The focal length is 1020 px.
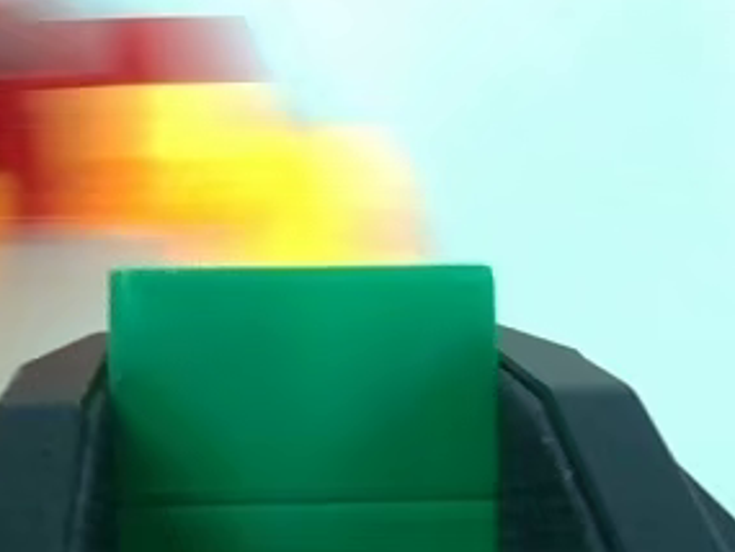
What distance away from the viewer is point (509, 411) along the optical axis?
0.08 meters

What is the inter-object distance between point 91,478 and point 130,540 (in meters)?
0.01

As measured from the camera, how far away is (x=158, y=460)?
0.08m

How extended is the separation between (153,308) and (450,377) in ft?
0.08

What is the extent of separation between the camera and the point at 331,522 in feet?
0.27

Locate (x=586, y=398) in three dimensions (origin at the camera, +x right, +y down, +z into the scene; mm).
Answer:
(16, 9, 79)

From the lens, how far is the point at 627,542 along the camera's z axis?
0.214 ft

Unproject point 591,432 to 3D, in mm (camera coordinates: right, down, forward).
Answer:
(16, 11, 75)

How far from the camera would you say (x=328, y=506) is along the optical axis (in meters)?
0.08

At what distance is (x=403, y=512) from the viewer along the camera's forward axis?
0.275ft

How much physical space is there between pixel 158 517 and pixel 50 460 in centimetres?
1.5

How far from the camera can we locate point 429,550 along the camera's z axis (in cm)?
8.4

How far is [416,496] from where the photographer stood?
0.276 ft

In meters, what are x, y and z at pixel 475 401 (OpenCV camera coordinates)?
(0.009, 0.010, 0.085)

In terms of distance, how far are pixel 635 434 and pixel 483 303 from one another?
0.056 feet

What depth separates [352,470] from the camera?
0.08 m
